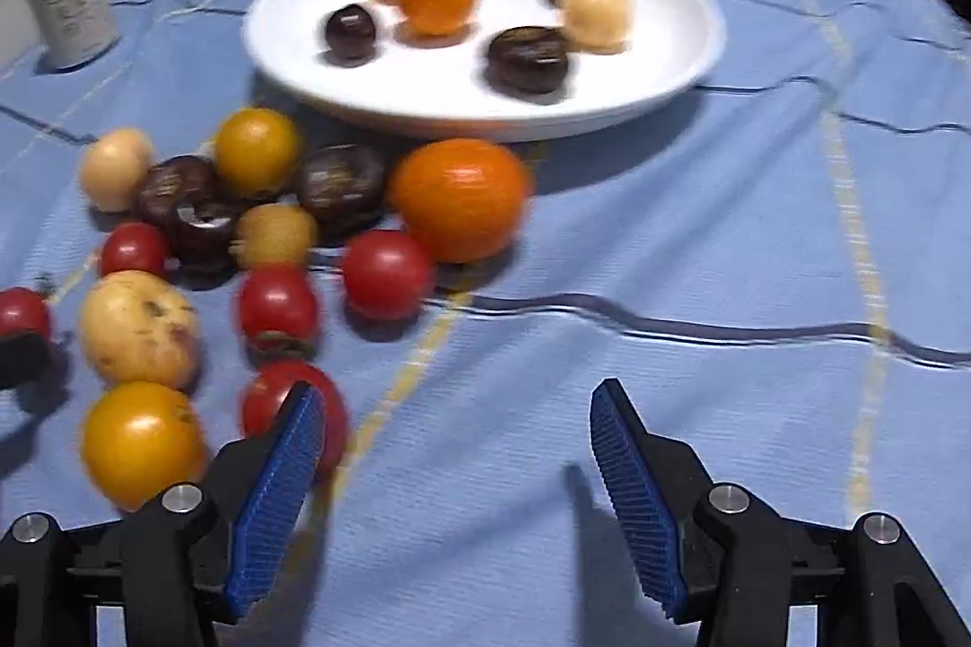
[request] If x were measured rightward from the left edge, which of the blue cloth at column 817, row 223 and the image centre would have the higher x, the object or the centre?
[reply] The object.
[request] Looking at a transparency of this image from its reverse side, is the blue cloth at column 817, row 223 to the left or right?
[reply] Left.
